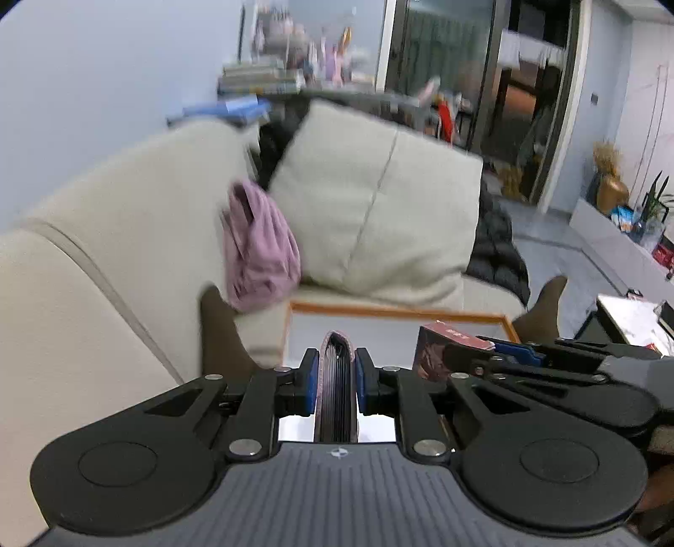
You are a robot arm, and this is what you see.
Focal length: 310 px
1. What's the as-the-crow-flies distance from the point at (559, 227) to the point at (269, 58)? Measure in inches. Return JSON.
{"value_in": 102.6}
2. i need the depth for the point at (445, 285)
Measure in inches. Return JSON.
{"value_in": 21.9}
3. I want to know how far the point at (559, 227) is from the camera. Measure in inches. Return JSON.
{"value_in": 88.9}
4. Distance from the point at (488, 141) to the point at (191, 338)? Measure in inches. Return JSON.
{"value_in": 154.6}
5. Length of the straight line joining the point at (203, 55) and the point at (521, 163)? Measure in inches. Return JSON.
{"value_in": 134.8}
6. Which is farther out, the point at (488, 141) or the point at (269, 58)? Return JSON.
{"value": "point at (488, 141)"}
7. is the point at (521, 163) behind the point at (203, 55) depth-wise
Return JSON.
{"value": true}
